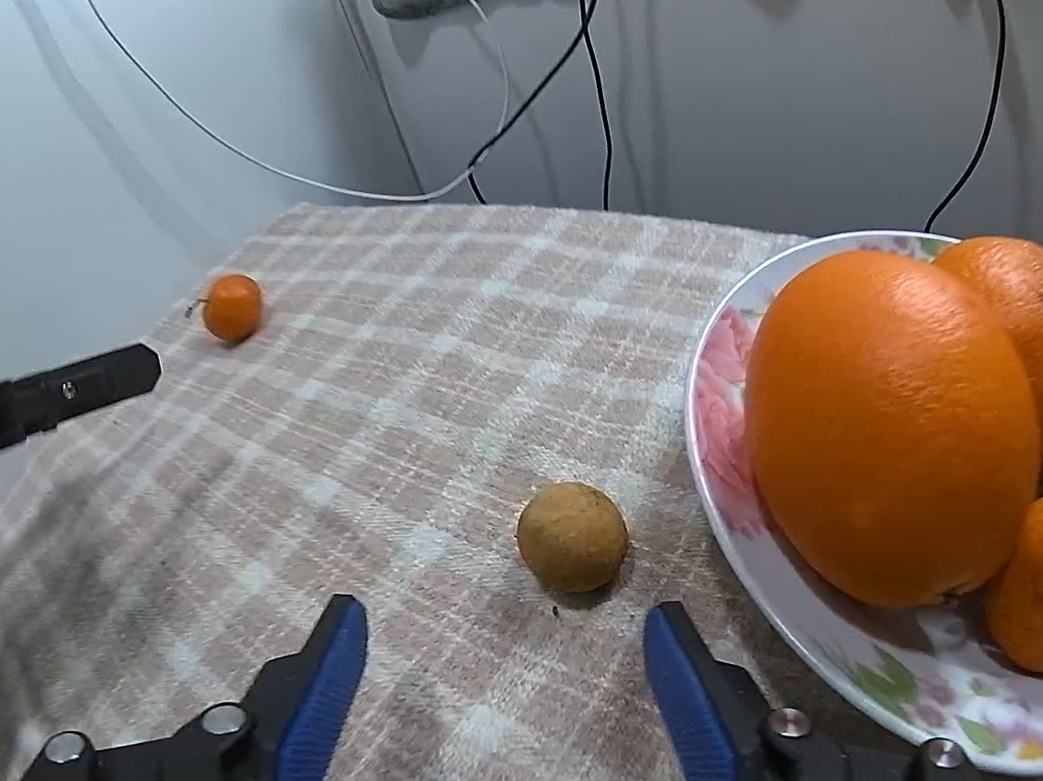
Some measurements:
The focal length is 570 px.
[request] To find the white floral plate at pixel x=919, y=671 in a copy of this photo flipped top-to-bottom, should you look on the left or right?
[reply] right
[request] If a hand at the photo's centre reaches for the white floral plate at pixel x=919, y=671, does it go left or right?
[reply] right
